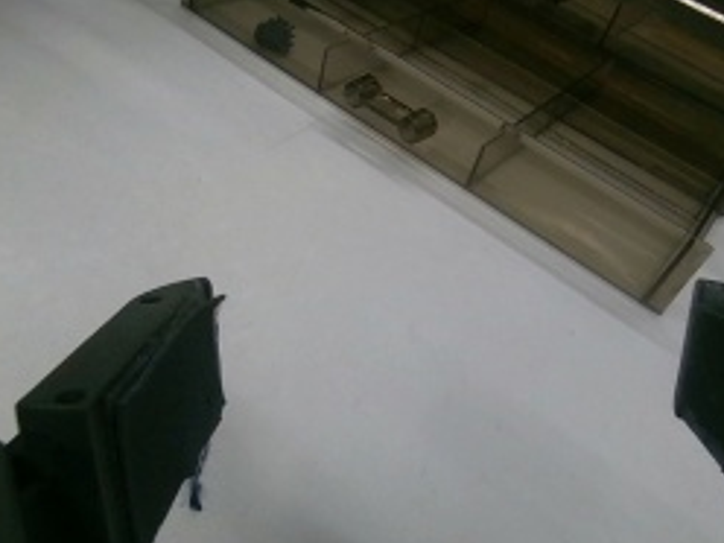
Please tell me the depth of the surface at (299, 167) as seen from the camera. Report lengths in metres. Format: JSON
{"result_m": 0.215}
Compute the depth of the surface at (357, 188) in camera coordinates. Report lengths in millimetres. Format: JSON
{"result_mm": 214}
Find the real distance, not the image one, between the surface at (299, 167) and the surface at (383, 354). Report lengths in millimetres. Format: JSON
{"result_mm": 79}
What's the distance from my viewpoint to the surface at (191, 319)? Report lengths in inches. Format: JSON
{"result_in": 3.4}
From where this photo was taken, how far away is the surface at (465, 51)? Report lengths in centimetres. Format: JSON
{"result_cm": 30.1}
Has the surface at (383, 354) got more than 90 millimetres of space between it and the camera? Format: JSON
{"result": true}
